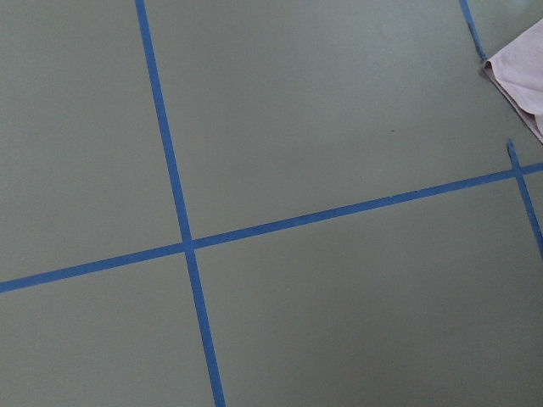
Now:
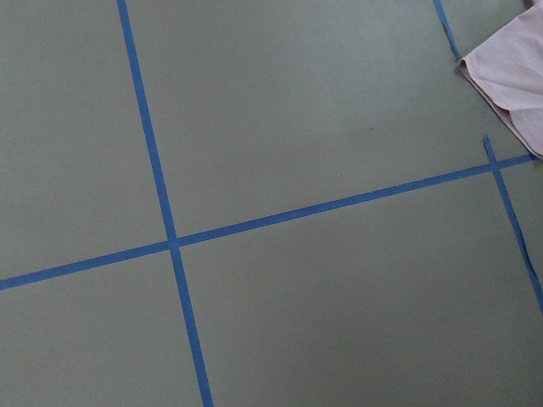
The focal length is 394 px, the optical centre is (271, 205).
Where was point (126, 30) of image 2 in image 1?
[143, 23]
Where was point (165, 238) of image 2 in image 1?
[179, 240]
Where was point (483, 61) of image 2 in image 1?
[508, 63]
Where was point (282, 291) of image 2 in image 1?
[299, 296]
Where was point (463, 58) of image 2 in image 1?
[489, 60]
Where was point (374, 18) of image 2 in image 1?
[398, 15]
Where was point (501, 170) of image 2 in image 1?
[524, 176]
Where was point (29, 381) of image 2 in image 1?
[40, 383]
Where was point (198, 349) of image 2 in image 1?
[212, 354]
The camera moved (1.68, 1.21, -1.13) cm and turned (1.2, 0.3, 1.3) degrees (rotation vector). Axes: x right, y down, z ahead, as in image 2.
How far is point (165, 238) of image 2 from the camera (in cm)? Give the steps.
Match in image 1: (179, 240)
Lens distortion: small
Without the rotation = (179, 240) rotated by (-1.2, -0.3, -1.3) degrees = (178, 250)
Disparity in x = 178 − 165 = 13 px
Pixels from centre = 178 − 271 = -93 px
Depth = (focal length × move right − pixels from centre × move ahead) / disparity = (394 × 1.68 − (-93) × (-1.13)) / 13 = (661.92 − 105.09) / 13 = 556.83 / 13 = 42.8 cm
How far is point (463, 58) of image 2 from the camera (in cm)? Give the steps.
Match in image 1: (489, 60)
Lens distortion: small
Without the rotation = (489, 60) rotated by (-1.2, -0.3, -1.3) degrees = (481, 65)
Disparity in x = 481 − 463 = 18 px
Pixels from centre = 481 − 271 = 210 px
Depth = (focal length × move right − pixels from centre × move ahead) / disparity = (394 × 1.68 − 210 × (-1.13)) / 18 = (661.92 − (-237.3)) / 18 = 899.22 / 18 = 50.0 cm
